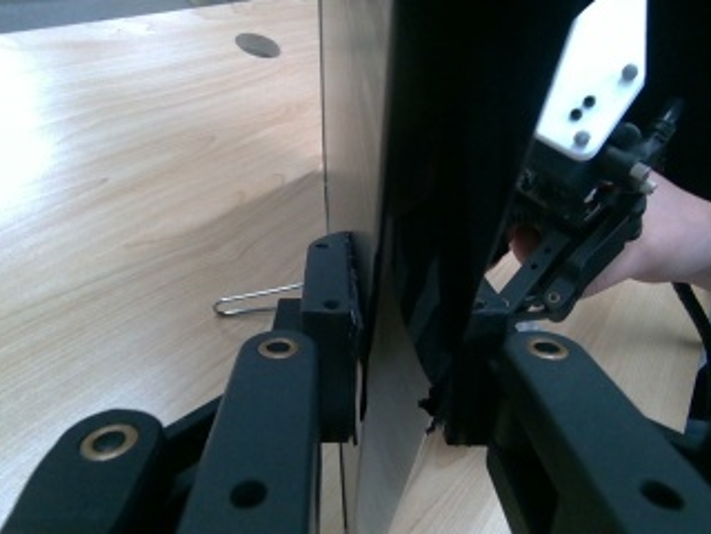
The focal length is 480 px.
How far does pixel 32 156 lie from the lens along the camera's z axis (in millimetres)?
315

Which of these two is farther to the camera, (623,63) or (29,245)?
(29,245)

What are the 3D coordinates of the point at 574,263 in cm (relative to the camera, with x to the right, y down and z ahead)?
(9.7, -0.1, 21.9)

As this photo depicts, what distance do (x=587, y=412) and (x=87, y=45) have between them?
48.8cm

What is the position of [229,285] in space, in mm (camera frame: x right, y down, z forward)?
(-80, 12, 304)

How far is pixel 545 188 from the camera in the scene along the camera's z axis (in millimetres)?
228

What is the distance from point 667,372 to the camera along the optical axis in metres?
0.396

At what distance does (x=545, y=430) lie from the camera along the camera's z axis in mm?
62

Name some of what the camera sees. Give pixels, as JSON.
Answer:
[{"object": "thin metal wire clip", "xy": [254, 301]}]

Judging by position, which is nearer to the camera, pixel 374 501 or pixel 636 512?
pixel 636 512

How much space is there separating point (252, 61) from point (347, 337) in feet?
1.552

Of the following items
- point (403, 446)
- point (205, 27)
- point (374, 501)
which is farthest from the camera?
point (205, 27)

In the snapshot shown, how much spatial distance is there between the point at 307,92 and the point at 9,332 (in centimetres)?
34.6

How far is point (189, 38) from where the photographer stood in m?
0.473

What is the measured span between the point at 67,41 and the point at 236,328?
31.7 cm

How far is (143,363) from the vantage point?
254 mm

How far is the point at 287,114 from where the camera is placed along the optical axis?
1.465ft

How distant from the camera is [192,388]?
255 millimetres
